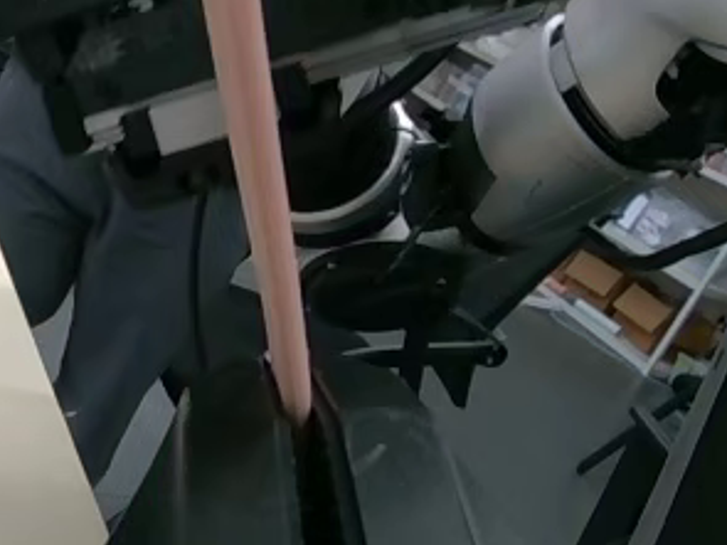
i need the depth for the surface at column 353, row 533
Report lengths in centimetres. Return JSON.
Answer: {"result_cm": 6.6}
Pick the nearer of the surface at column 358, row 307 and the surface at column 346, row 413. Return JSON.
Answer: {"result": "surface at column 346, row 413"}
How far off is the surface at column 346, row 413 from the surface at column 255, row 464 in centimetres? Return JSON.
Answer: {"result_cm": 0.9}
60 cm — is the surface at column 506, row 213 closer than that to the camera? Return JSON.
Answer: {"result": true}
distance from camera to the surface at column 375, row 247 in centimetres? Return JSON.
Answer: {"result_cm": 35.8}
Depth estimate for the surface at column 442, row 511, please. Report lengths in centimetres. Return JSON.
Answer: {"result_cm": 6.8}
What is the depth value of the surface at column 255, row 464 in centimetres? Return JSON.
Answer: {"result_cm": 7.1}
